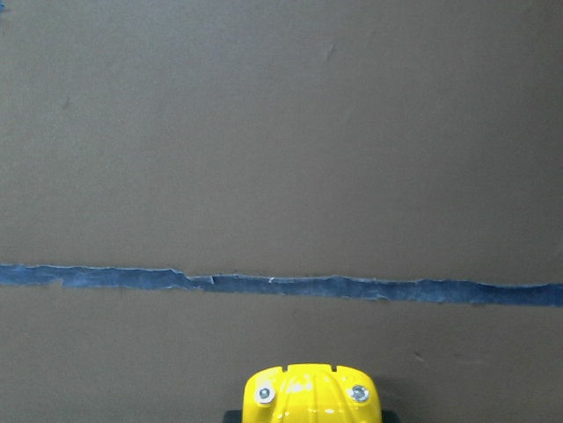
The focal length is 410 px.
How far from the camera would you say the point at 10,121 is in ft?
0.63

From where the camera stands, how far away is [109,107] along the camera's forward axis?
7.54 inches

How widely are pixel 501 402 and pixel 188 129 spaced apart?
0.592ft

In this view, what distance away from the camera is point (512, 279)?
176 millimetres

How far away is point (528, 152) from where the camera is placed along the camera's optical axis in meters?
0.18

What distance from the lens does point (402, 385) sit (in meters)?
0.17

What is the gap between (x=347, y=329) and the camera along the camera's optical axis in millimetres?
177

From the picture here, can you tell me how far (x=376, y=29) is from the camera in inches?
7.47

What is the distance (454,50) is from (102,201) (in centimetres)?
17.5

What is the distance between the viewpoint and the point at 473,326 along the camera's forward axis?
17.5 cm

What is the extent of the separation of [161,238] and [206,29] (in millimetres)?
100

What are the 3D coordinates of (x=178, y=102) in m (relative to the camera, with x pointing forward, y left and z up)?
(0.190, 0.048, 0.052)

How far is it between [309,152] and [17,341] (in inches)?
6.14

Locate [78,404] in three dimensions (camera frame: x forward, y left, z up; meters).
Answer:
(0.178, 0.089, -0.083)

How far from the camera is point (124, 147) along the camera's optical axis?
0.19 m

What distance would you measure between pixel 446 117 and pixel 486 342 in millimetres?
99

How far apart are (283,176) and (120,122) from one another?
0.08 metres

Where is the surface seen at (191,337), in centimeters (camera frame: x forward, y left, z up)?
(17.9, 4.0, -5.4)
